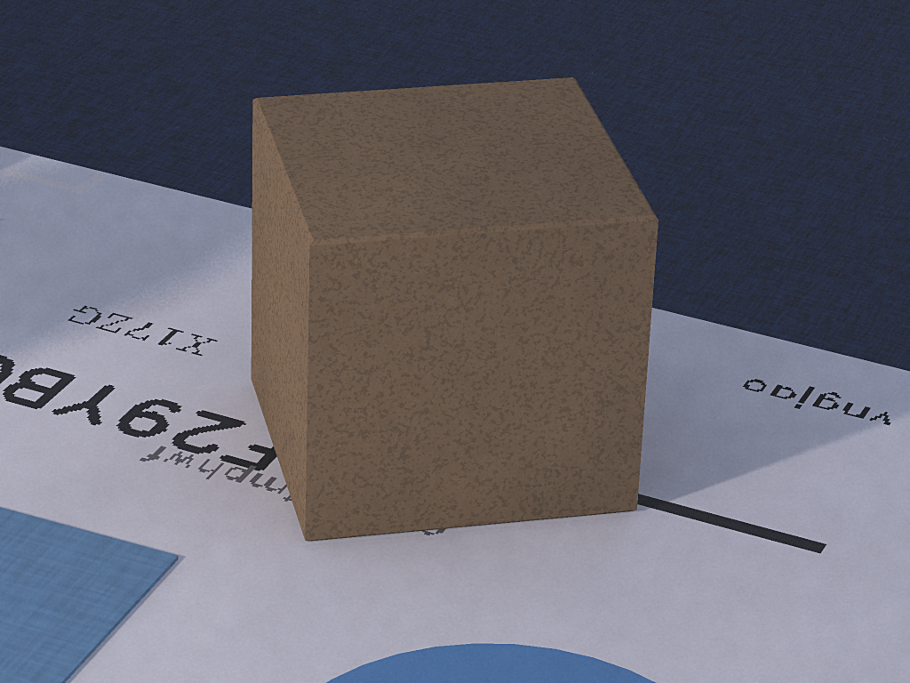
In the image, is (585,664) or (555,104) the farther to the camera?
(555,104)

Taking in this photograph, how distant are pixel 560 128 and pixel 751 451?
82 millimetres

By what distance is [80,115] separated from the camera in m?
2.70

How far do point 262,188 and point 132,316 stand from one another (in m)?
0.07

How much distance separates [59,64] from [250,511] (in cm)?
213.7

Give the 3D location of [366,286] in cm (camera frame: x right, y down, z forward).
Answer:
(-1.7, -1.1, 64.5)

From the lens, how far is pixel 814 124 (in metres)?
2.73

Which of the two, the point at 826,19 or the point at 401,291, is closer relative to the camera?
the point at 401,291

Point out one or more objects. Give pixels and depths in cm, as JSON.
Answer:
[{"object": "box", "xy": [449, 306], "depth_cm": 65.1}]

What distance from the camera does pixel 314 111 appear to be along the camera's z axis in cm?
68.6

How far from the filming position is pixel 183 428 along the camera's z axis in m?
0.71

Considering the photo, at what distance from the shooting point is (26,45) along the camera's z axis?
9.223 feet

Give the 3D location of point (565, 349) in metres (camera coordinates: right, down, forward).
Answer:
(0.022, 0.002, 0.662)

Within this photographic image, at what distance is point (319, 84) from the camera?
2.77 meters

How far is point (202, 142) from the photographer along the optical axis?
2.66 meters

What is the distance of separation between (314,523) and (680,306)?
1800 millimetres

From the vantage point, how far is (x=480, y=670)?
1.517 ft

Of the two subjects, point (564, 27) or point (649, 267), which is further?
point (564, 27)
